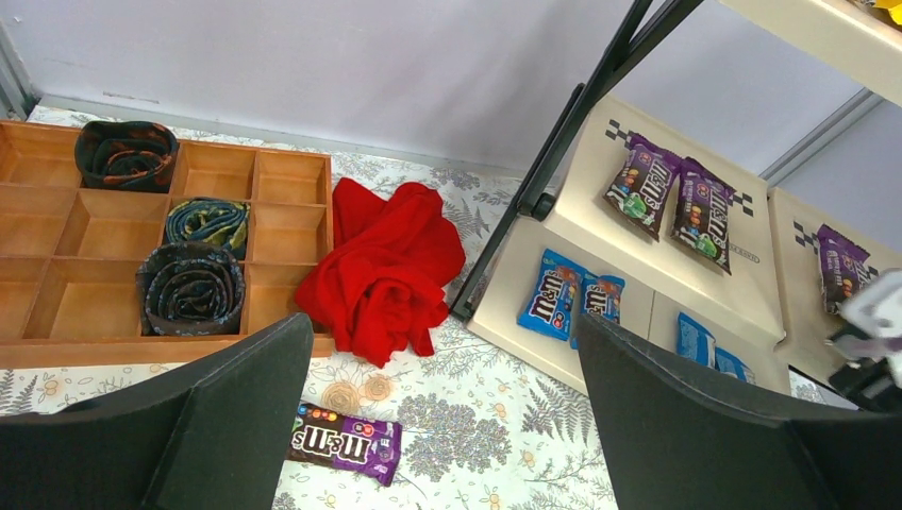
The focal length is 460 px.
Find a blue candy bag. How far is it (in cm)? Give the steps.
Location: (602, 287)
Opposite edges: (581, 294), (620, 300)
Span in the image = √((620 − 581)² + (300 − 294)²) = 39 px
Actual span ≈ 5.4 cm
Depth = focal length × actual span / span in the image = 460 × 5.4 / 39 = 63.7 cm
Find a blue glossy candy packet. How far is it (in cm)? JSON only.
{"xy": [546, 316], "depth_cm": 55.8}
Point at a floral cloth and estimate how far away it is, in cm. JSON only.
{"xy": [502, 448], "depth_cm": 49.7}
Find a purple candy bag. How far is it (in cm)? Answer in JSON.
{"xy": [339, 441], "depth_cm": 43.2}
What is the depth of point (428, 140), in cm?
71.0
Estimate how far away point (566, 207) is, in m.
0.396
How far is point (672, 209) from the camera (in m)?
0.439
